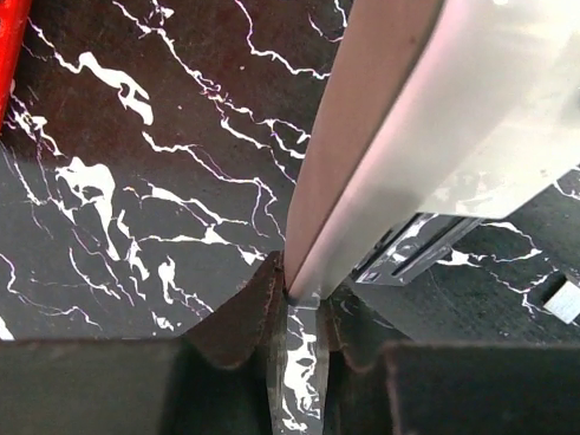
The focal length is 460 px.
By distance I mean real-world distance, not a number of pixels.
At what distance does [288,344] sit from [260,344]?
12.3cm

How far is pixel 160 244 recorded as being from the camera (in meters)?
0.227

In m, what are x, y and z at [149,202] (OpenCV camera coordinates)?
(-0.068, -0.007, 0.225)

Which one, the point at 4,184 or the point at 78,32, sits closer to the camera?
the point at 78,32

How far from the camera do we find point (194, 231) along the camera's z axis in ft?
0.712

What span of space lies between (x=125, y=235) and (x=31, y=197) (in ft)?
0.223

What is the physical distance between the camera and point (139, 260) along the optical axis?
0.234 metres

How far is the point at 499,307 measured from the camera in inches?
6.58

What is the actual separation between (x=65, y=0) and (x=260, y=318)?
20.8 centimetres

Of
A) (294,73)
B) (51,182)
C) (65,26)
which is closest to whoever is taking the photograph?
(294,73)

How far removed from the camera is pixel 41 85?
240 millimetres

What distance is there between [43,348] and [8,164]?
26.9 centimetres

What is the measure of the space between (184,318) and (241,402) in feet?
0.552

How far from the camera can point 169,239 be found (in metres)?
0.224

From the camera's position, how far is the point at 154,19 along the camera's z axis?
0.205 meters

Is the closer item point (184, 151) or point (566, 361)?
point (566, 361)

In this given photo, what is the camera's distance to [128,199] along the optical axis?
0.755ft

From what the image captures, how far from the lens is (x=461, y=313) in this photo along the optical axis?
0.173 metres

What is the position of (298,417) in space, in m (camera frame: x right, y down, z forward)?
(0.004, 0.092, 0.212)

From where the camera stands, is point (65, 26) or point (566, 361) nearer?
point (566, 361)

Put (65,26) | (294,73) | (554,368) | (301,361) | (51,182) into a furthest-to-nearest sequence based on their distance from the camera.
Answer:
(51,182) > (65,26) > (301,361) > (294,73) > (554,368)

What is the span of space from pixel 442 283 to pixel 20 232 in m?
0.232

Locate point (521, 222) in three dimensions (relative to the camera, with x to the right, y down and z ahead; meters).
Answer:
(0.081, 0.002, 0.158)
